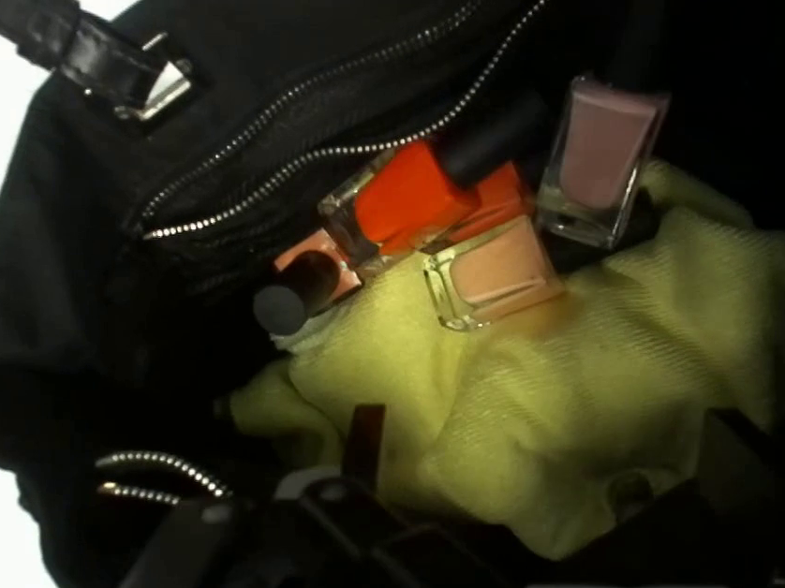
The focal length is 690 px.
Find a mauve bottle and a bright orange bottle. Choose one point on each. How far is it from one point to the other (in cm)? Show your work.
Mauve bottle: at (600, 160), depth ≈ 19.4 cm
Bright orange bottle: at (410, 197), depth ≈ 20.9 cm
Difference across the image ≈ 5.4 cm
Depth difference = 20.9 - 19.4 = 1.5 cm
Distance = √(difference across the image² + depth difference²) = √(5.4² + 1.5²) = 5.6 cm
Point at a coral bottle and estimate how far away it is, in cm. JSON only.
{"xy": [334, 253], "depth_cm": 22.9}
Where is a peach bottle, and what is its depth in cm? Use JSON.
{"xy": [503, 267], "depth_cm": 23.5}
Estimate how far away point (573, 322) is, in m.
0.23
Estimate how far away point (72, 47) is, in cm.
15.6
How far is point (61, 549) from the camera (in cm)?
16.3
